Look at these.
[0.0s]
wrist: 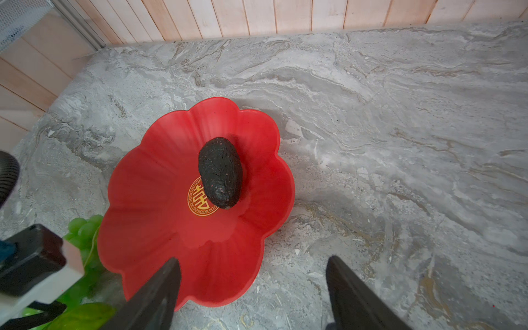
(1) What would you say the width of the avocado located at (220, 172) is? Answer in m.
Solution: 0.052 m
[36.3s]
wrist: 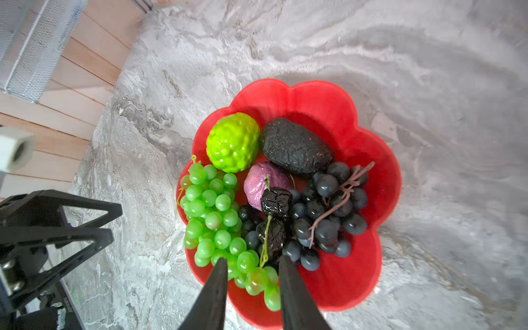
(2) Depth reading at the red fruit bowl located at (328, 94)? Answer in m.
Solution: 0.200 m
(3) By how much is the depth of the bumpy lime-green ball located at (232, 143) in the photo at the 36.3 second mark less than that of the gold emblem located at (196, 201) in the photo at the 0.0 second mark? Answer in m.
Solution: 0.060 m
